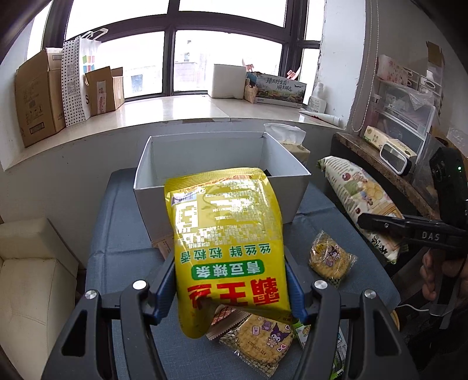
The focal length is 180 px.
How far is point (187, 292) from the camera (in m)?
0.080
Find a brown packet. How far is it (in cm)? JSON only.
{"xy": [329, 260], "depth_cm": 27.3}
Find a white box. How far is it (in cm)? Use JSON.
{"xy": [169, 156], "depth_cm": 40.6}
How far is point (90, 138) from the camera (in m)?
0.371
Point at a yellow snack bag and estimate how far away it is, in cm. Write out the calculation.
Location: (225, 215)
Edge pixels: (174, 257), (283, 245)
Apparent span = sqrt((283 - 174)**2 + (257 - 245)**2) = 110 px
Actual span ~ 6.0 cm
Distance = focal length * actual span / apparent span = 180 * 6.0 / 110 = 9.8 cm
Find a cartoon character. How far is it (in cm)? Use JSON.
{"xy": [277, 335], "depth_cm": 18.2}
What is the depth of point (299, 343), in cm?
18.1
